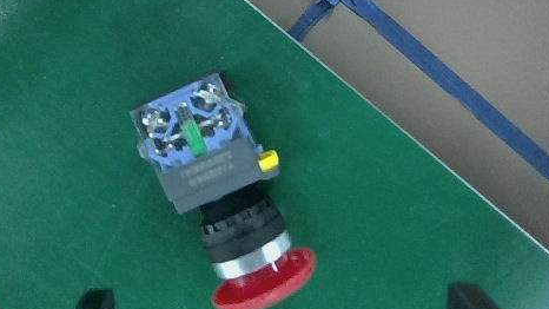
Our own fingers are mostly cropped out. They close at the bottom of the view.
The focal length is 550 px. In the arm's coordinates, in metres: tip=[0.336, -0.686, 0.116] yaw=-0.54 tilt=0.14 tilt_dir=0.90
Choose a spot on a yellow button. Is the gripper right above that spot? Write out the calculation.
Yellow button: at (270, 158)
Where the gripper would land: (272, 281)
Error right in the image ~ 0.002 m
Error up in the image ~ 0.038 m
Image right, in the arm's axes = (cos(yaw), sin(yaw)) = (cos(-0.54), sin(-0.54)) = (0.858, -0.514)
Image up, in the arm's axes = (-sin(yaw), cos(yaw)) = (0.514, 0.858)
Move = error right * image right + error up * image up = 0.002 * (0.858, -0.514) + 0.038 * (0.514, 0.858) = (0.021, 0.032) m
Target = tip + move = (0.336, -0.686) + (0.021, 0.032) = (0.357, -0.654) m
Length of the move = sqrt(0.021**2 + 0.032**2) = 0.038 m
Lined up (within 0.02 m)? 0.038 >= 0.02, so no
